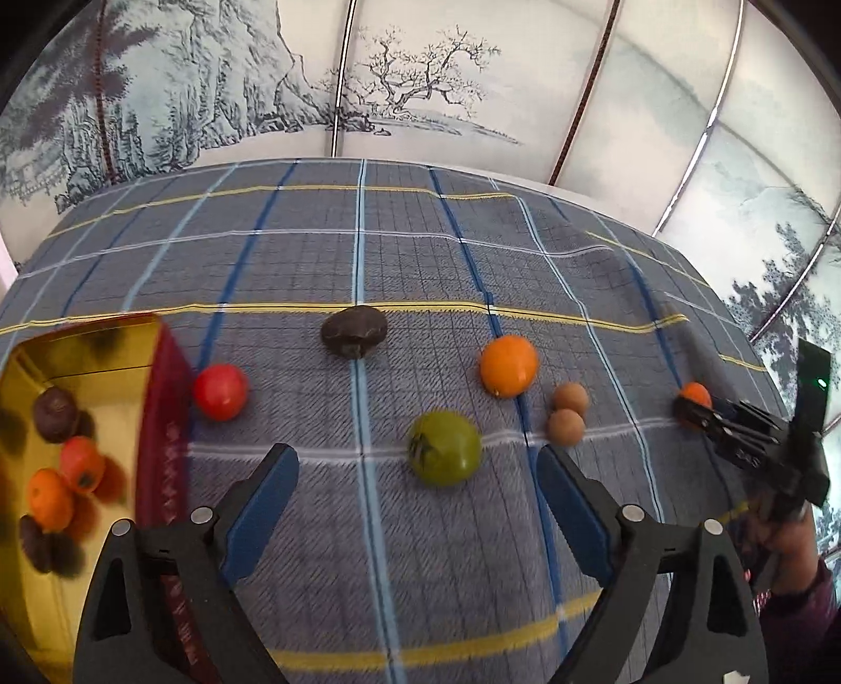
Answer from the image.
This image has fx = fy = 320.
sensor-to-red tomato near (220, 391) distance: 14.4 cm.
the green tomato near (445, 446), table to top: 3.1 cm.
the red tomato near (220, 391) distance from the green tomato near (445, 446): 11.6 cm.
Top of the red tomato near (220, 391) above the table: 2.6 cm.
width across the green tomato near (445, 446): 3.4 cm.
